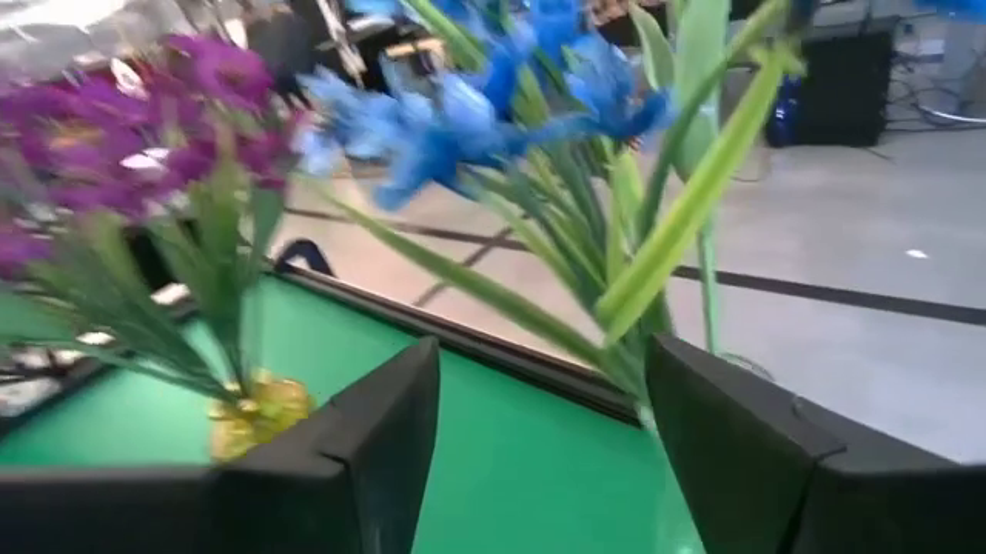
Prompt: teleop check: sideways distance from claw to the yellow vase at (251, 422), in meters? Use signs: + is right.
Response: -0.166

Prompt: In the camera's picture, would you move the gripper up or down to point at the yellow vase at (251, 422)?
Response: down

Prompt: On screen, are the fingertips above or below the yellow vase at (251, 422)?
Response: above

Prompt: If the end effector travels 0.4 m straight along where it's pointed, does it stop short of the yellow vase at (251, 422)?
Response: nope

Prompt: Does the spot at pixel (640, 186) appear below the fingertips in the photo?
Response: nope

